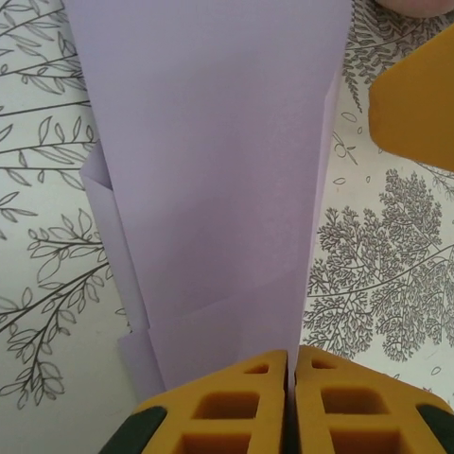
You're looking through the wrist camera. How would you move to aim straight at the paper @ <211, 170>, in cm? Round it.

2 centimeters to the left; 4 centimeters up.

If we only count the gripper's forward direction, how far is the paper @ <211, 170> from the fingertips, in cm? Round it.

Roughly 4 centimeters.

